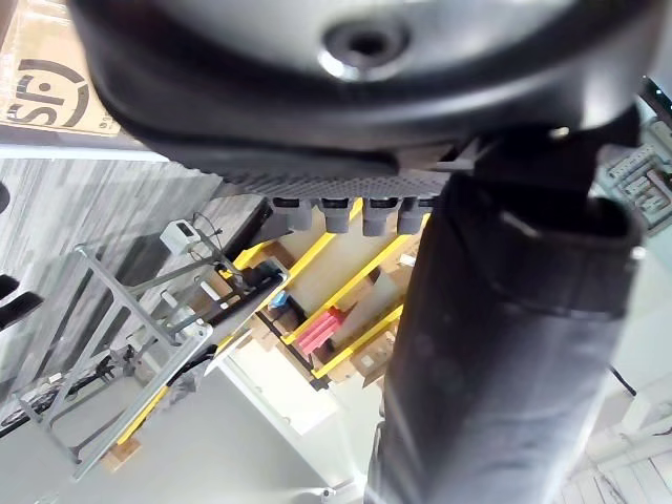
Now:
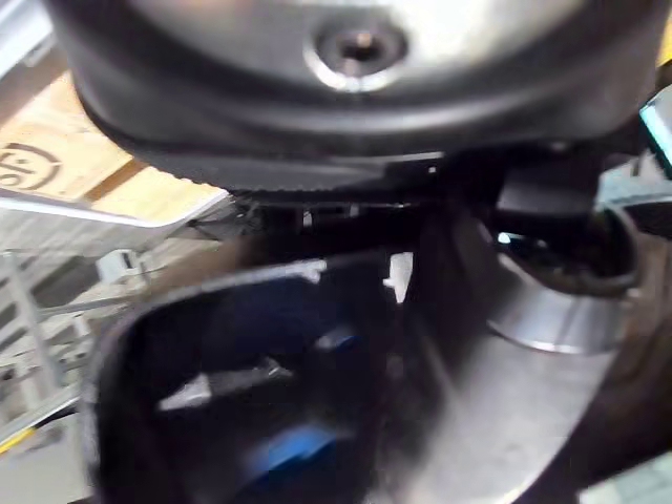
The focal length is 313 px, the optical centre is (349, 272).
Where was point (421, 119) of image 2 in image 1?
moved
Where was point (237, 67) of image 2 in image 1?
on the gripper
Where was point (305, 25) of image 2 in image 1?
moved
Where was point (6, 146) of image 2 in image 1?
[21, 65]
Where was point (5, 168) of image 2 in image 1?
[33, 100]
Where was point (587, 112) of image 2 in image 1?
on the gripper
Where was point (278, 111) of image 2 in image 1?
moved
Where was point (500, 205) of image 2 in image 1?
moved
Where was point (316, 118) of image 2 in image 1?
moved
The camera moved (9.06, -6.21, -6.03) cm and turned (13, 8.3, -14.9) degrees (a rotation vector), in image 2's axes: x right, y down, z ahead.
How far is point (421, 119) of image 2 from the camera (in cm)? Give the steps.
Same point in image 1: it moved, so can't triangulate
Depth ≈ 4.7 cm
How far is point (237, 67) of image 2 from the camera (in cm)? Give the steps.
Same point in image 1: it moves with the camera, so can't triangulate
Depth ≈ 4.4 cm
